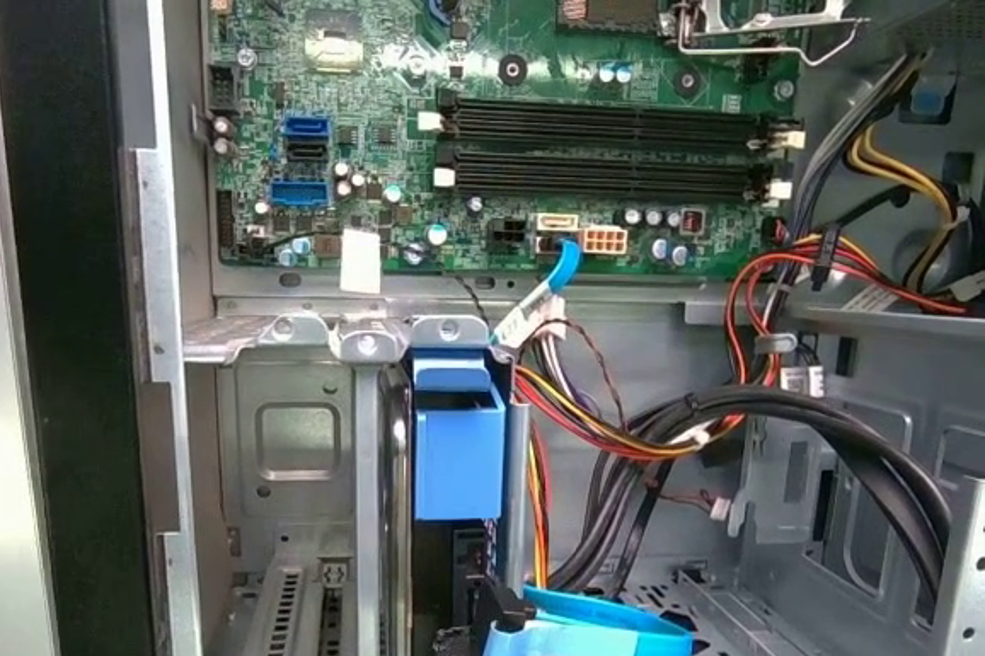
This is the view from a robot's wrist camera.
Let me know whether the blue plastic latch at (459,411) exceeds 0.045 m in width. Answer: Nope.
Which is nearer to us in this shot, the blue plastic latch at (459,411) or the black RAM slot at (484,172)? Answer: blue plastic latch
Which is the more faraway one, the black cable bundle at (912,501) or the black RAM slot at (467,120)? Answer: black RAM slot
